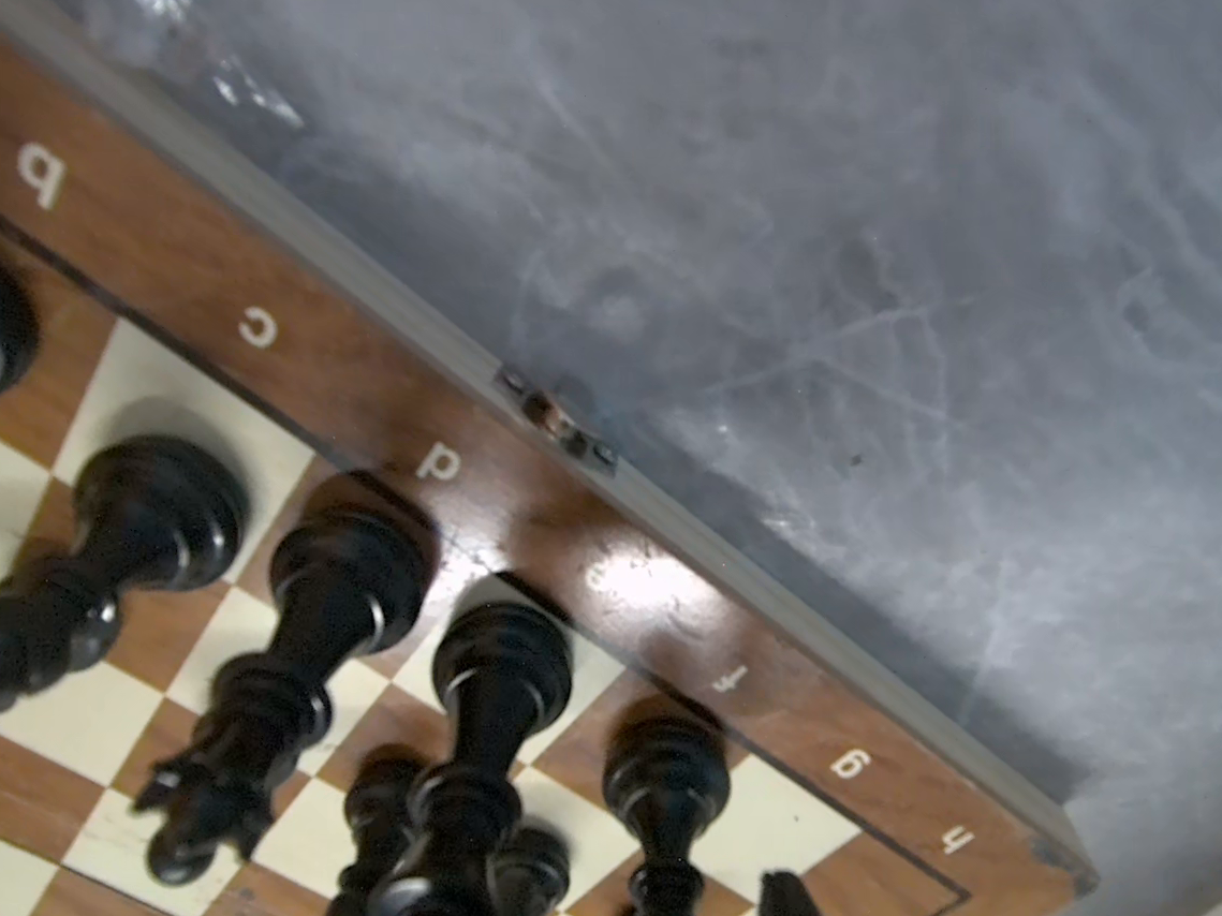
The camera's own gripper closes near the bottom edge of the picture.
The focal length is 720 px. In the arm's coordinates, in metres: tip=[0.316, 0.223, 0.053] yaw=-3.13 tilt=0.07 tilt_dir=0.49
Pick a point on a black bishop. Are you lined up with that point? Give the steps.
Black bishop: pixel (666, 768)
Going straight down, the gripper lands at: (640, 888)
Error right in the image: about 0.003 m
Error up in the image: about 0.006 m
Image right, in the arm's axes = (cos(yaw), sin(yaw)) = (cos(-3.13), sin(-3.13)) = (-1.000, -0.012)
Image up, in the arm's axes = (-sin(yaw), cos(yaw)) = (0.012, -1.000)
Move = error right * image right + error up * image up = 0.003 * (-1.000, -0.012) + 0.006 * (0.012, -1.000) = (-0.003, -0.006) m
Goal = tip + move = (0.316, 0.223) + (-0.003, -0.006) = (0.313, 0.217) m
Length of the move = sqrt((-0.003)^2 + (-0.006)^2) = 0.007 m
Lined up (within 0.02 m)? 0.007 < 0.02, so yes
